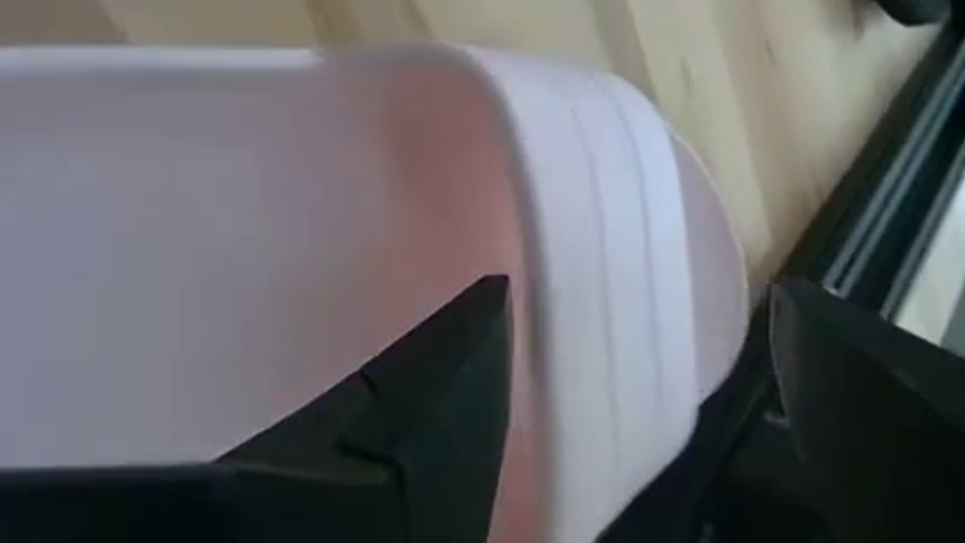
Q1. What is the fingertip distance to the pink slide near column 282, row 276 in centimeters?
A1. 7 cm

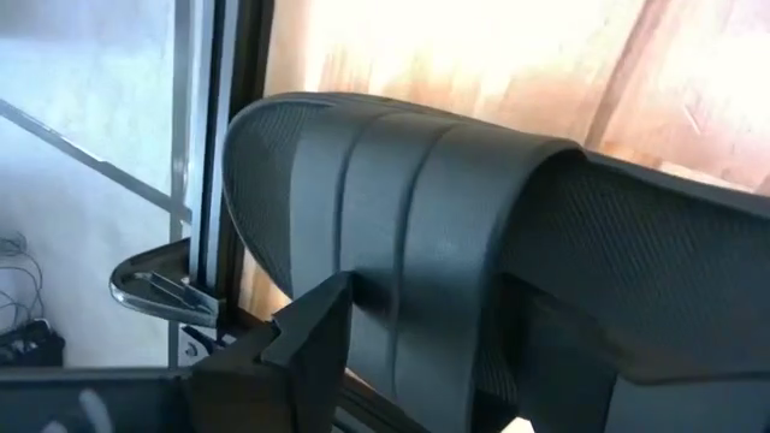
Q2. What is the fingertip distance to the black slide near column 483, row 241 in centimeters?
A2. 3 cm

